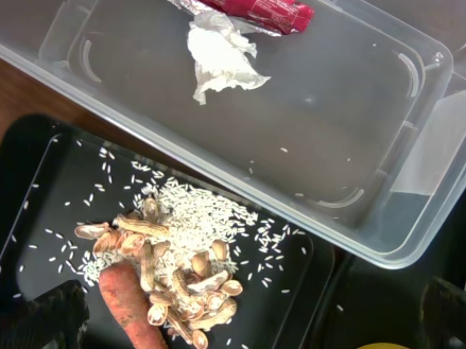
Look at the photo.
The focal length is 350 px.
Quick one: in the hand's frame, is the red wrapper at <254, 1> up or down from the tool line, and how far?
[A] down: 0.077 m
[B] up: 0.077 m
[B] up: 0.077 m
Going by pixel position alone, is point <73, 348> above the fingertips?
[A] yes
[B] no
[B] no
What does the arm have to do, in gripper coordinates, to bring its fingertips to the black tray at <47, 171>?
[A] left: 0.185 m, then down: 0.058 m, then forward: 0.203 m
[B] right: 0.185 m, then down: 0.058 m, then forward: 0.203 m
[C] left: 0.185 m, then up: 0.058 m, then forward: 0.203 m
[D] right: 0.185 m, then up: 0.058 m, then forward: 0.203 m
[A] left: 0.185 m, then down: 0.058 m, then forward: 0.203 m
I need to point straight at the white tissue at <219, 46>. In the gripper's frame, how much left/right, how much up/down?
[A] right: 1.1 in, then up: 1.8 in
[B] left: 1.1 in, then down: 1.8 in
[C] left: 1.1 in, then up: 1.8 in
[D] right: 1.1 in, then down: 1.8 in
[C] left: 1.1 in, then up: 1.8 in
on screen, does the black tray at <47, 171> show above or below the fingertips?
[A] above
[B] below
[A] above
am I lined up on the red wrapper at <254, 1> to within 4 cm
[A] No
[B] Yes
[A] No
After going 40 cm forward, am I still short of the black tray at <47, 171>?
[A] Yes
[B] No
[B] No
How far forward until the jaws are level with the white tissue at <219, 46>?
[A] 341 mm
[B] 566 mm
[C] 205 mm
[C] 205 mm
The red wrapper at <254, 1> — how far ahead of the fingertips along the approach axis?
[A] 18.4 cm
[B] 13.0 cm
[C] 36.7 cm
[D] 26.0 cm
[D] 26.0 cm
